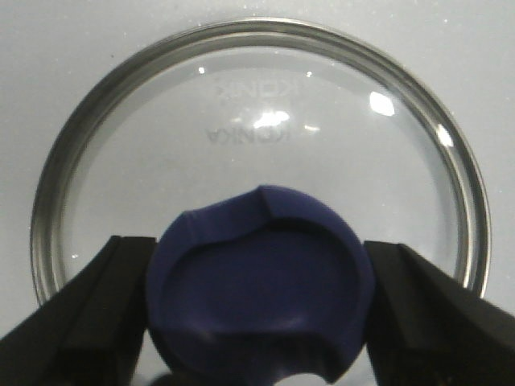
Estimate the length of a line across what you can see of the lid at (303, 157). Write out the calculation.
Actual size: about 16.9 cm
Edge pixels: (47, 162), (471, 154)
Apparent size = sqrt((471 - 47)^2 + (162 - 154)^2) = 424 px
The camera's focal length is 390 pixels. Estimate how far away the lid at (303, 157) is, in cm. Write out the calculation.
Distance = focal length * actual size / apparent size = 390 * 16.9 / 424 = 15.5 cm
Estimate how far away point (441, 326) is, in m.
0.080
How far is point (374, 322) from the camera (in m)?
0.091
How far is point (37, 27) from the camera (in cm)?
16.1
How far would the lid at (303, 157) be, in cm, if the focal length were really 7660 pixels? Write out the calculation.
Distance = focal length * actual size / apparent size = 7660 * 16.9 / 424 = 305.3 cm
